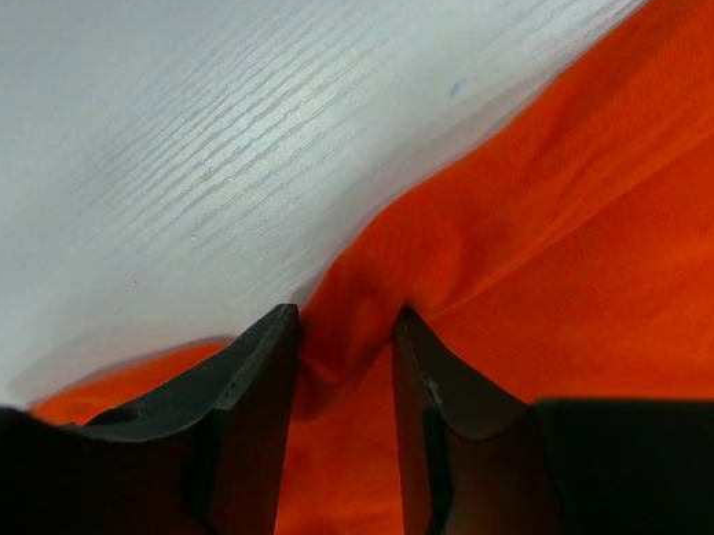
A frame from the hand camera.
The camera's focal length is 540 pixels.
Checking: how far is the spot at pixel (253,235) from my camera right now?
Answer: Approximately 14.8cm
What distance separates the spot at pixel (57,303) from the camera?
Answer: Approximately 15.7cm
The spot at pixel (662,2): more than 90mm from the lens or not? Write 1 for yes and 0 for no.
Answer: 1
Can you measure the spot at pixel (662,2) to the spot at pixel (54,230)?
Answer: Approximately 16.8cm
